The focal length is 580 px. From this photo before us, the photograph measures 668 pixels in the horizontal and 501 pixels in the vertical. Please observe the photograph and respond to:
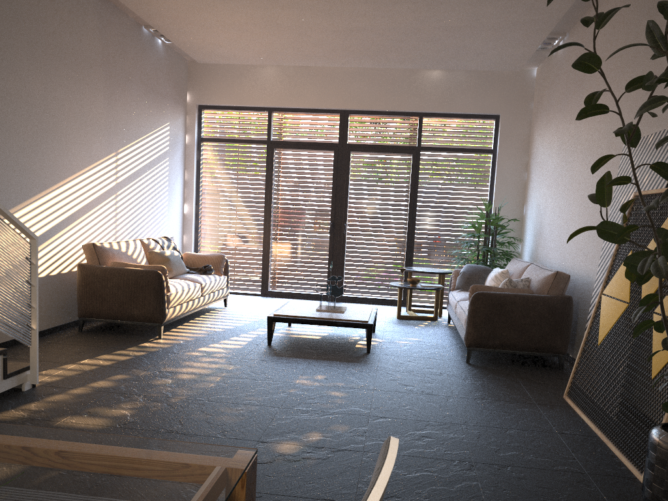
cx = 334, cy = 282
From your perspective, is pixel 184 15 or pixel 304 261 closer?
pixel 184 15

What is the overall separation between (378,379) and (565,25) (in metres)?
4.60

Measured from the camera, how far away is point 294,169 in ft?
29.3

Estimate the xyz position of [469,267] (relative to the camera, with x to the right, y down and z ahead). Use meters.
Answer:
(1.68, -0.19, 7.17)

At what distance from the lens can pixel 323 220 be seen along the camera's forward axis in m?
8.96

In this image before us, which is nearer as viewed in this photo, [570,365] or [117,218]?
[570,365]

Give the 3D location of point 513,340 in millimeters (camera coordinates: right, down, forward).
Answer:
(1646, 532, 5311)

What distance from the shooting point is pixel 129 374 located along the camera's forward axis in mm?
4486

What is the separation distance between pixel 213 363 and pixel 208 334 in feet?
3.97

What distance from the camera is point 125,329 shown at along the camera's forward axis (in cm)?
610

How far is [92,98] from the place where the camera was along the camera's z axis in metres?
6.19

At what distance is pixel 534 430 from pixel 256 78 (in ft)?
22.4

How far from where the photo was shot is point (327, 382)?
4545 millimetres

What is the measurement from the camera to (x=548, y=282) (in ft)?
17.6

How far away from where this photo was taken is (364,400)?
4.14 metres

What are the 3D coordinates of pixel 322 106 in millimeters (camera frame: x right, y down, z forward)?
(-170, -2618, 8609)

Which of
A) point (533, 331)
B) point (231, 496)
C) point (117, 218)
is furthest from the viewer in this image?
point (117, 218)

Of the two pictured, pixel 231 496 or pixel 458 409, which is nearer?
pixel 231 496

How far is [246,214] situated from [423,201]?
2766 millimetres

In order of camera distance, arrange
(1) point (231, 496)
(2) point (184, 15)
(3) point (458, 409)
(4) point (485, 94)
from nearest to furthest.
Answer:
(1) point (231, 496) < (3) point (458, 409) < (2) point (184, 15) < (4) point (485, 94)

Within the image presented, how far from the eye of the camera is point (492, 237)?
802cm

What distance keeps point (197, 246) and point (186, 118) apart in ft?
6.49

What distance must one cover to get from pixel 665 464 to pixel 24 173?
5288mm
